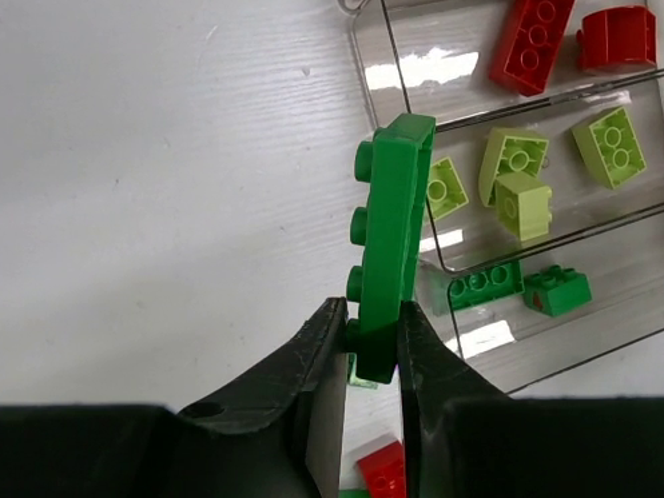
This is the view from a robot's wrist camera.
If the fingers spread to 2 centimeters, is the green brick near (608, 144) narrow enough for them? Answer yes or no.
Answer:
No.
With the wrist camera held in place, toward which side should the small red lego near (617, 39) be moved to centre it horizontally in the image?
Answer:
Left.
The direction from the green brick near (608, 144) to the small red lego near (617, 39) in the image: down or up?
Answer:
Up.
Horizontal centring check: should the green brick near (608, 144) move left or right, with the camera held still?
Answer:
Left.
